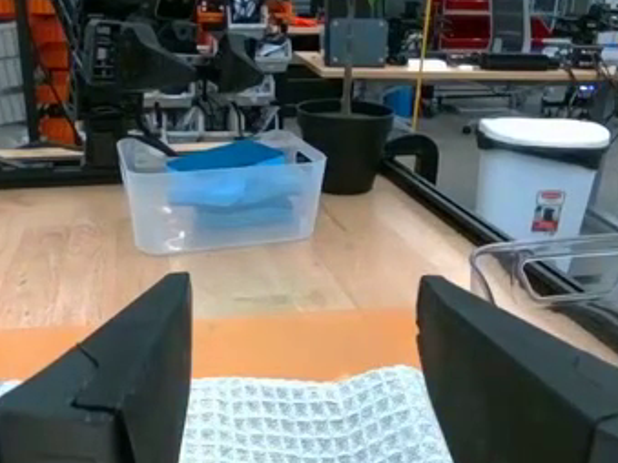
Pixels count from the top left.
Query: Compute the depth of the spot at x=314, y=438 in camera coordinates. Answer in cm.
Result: About 29.6 cm
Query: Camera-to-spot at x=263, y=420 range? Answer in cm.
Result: About 30.5 cm
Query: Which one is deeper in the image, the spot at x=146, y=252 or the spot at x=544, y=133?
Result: The spot at x=544, y=133
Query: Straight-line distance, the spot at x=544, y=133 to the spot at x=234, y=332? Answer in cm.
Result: About 200.1 cm
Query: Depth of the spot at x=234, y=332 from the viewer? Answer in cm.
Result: About 43.5 cm
